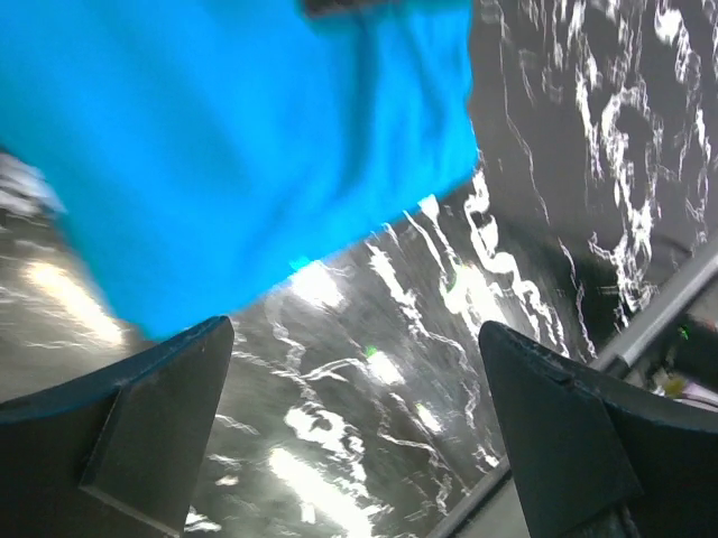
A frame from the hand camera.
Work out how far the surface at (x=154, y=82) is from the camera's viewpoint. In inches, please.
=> Roughly 6.6in.
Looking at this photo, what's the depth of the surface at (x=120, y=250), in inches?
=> It's about 7.1in away.
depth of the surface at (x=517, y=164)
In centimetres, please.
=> About 29.8cm.
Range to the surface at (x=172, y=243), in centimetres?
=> About 18.5cm.
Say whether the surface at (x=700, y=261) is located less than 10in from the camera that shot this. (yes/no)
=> no
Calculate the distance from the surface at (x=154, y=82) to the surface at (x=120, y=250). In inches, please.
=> That's roughly 2.7in.
